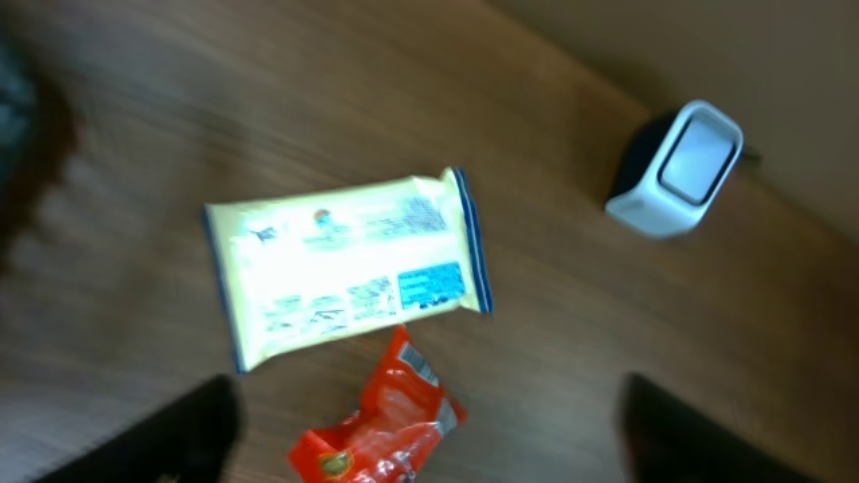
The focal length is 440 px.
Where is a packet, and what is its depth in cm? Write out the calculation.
Location: (350, 260)
Edges: (222, 289), (479, 233)
Size in pixels = sqrt((479 - 222)^2 + (289 - 233)^2) = 263 px
Actual size ≈ 22.7 cm
Depth = focal length * actual size / size in pixels = 440 * 22.7 / 263 = 38.0 cm
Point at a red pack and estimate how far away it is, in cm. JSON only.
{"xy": [371, 450], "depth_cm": 33.4}
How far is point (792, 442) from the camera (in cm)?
56.4
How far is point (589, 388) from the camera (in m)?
0.47
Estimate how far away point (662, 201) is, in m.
0.44
